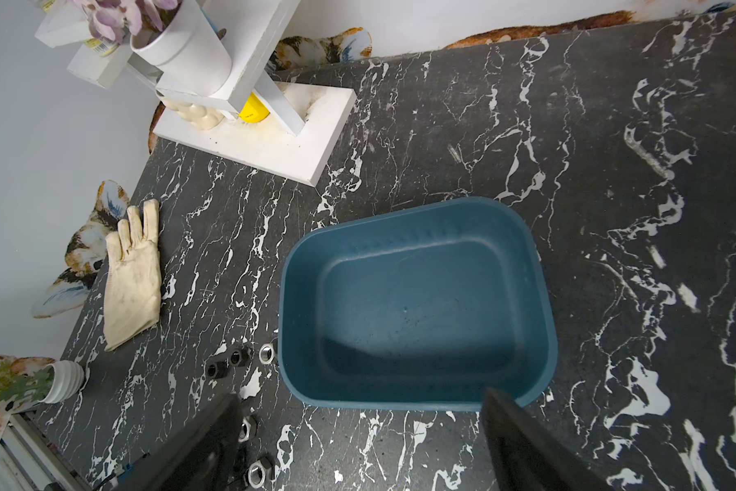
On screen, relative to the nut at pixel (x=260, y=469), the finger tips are higher.
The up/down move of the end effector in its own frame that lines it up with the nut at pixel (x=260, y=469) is 27.0 cm down.
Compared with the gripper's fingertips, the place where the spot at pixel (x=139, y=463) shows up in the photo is lower.
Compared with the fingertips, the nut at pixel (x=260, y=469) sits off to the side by 12.0 cm left.
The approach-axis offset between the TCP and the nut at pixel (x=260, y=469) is 11.6 cm.
